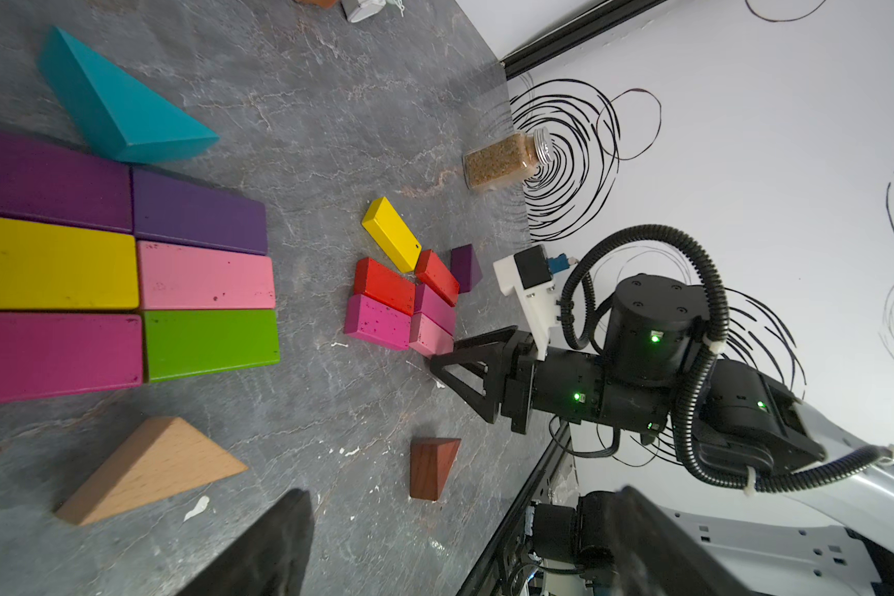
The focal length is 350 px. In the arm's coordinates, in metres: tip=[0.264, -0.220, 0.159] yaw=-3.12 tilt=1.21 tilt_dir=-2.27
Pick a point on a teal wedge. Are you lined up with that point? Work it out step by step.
Teal wedge: at (118, 110)
Spot straight below the gripper: (220, 473)
Gap right in the picture ≈ -0.065 m
Gap up in the picture ≈ 0.132 m
Picture right, in the arm's axes = (cos(yaw), sin(yaw)) = (cos(-3.12), sin(-3.12)) = (-1.000, -0.022)
Picture up, in the arm's axes = (-sin(yaw), cos(yaw)) = (0.022, -1.000)
Move = gap right × picture right + gap up × picture up = -0.065 × (-1.000, -0.022) + 0.132 × (0.022, -1.000) = (0.068, -0.131) m
Target = tip + move = (0.264, -0.220) + (0.068, -0.131) = (0.332, -0.351) m
Distance to move = √(0.068² + (-0.131)²) = 0.148 m
Lined up (within 0.02 m)? 0.148 ≥ 0.02, so no
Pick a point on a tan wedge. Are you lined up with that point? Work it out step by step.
Tan wedge: at (149, 468)
Spot straight below the gripper: (220, 473)
Gap right in the picture ≈ -0.027 m
Gap up in the picture ≈ 0.005 m
Picture right, in the arm's axes = (cos(yaw), sin(yaw)) = (cos(-3.12), sin(-3.12)) = (-1.000, -0.022)
Picture up, in the arm's axes = (-sin(yaw), cos(yaw)) = (0.022, -1.000)
Move = gap right × picture right + gap up × picture up = -0.027 × (-1.000, -0.022) + 0.005 × (0.022, -1.000) = (0.027, -0.004) m
Target = tip + move = (0.264, -0.220) + (0.027, -0.004) = (0.291, -0.224) m
Distance to move = √(0.027² + (-0.004)²) = 0.027 m
Lined up (within 0.02 m)? 0.027 ≥ 0.02, so no
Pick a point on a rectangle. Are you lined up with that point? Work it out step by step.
Rectangle: at (128, 272)
Spot straight below the gripper: (220, 473)
Gap right in the picture ≈ -0.045 m
Gap up in the picture ≈ 0.077 m
Picture right, in the arm's axes = (cos(yaw), sin(yaw)) = (cos(-3.12), sin(-3.12)) = (-1.000, -0.022)
Picture up, in the arm's axes = (-sin(yaw), cos(yaw)) = (0.022, -1.000)
Move = gap right × picture right + gap up × picture up = -0.045 × (-1.000, -0.022) + 0.077 × (0.022, -1.000) = (0.047, -0.076) m
Target = tip + move = (0.264, -0.220) + (0.047, -0.076) = (0.311, -0.296) m
Distance to move = √(0.047² + (-0.076)²) = 0.089 m
Lined up (within 0.02 m)? 0.089 ≥ 0.02, so no
